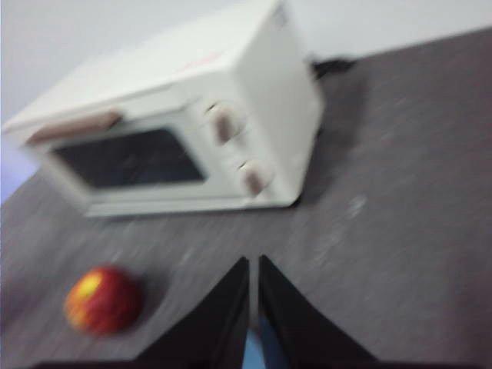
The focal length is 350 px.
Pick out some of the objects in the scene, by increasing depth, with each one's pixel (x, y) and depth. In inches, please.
1. white toaster oven: [222, 110], 12.6 in
2. red apple: [106, 300], 14.2 in

